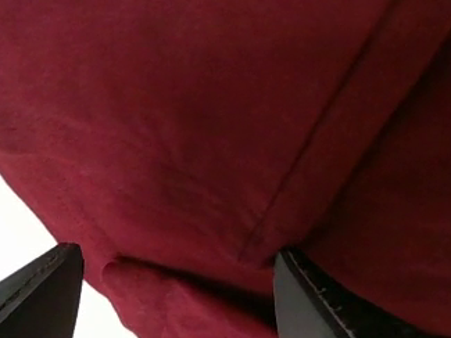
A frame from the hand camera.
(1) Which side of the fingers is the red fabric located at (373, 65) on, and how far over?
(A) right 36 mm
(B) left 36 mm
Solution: (A)
